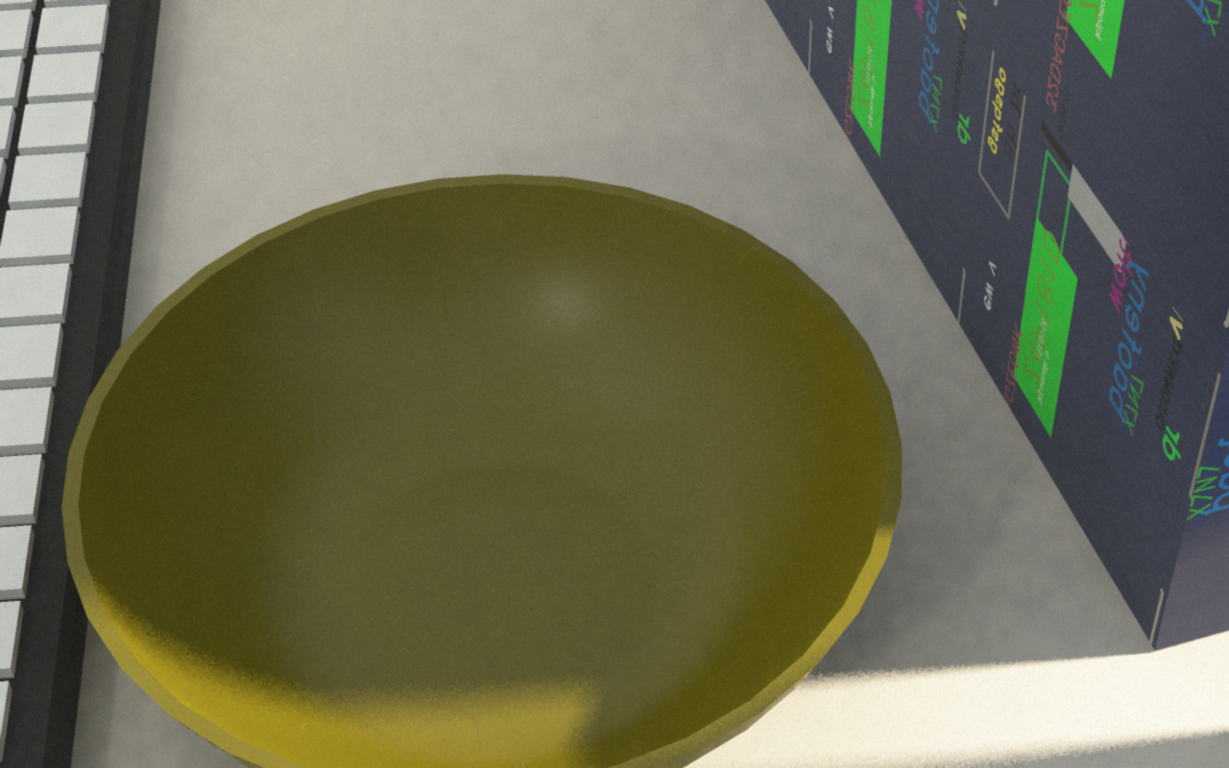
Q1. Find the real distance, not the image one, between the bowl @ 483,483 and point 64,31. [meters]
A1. 0.177 m.

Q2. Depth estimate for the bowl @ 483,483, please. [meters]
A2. 0.466 m.

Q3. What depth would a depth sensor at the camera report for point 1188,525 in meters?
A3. 0.409 m.

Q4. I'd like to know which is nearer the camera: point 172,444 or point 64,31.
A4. Point 172,444.

